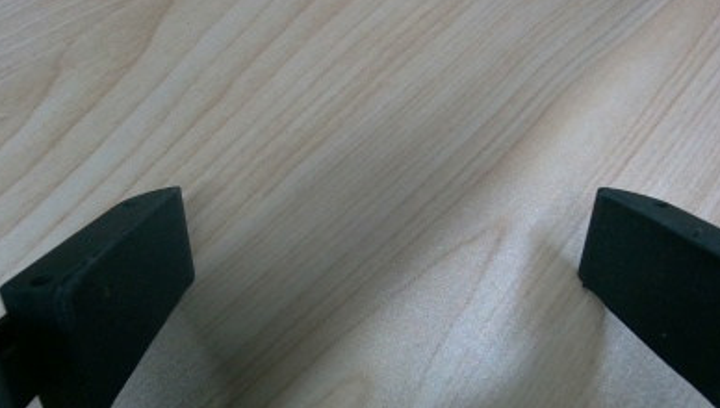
Query: Tell me the distance between pixel (x=10, y=208) and pixel (x=197, y=329).
(A) 19mm (B) 69mm (C) 36mm
Result: (B)
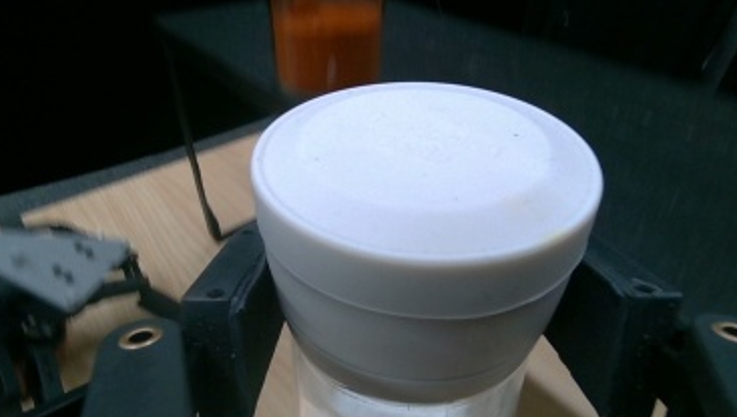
Query: Tell me the distance between pixel (x=193, y=263) and pixel (x=499, y=205).
(A) 376mm (B) 617mm
Result: (A)
